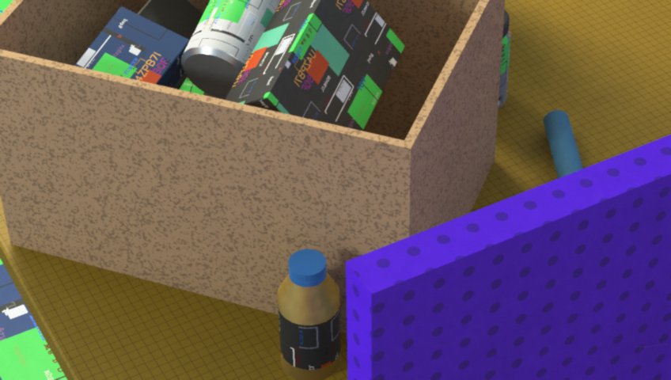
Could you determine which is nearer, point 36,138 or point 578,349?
point 578,349

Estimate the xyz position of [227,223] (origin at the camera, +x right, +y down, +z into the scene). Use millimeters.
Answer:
(-90, 28, 1317)

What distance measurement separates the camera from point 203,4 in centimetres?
151.4

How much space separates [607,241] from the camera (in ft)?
2.121

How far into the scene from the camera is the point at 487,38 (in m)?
1.359

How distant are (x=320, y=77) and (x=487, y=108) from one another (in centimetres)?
20.6

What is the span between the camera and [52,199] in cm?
137.9

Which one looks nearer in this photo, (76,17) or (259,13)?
(259,13)

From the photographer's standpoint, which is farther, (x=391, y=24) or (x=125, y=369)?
(x=391, y=24)

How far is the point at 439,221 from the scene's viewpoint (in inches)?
52.92

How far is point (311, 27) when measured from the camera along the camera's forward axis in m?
1.289

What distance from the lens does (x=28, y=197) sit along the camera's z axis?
138.9cm

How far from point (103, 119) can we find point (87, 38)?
0.208 meters

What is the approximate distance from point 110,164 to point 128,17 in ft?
0.427

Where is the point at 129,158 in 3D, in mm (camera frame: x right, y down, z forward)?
(-170, -26, 1310)

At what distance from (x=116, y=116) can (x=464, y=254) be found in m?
0.718

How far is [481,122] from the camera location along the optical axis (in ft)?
4.650
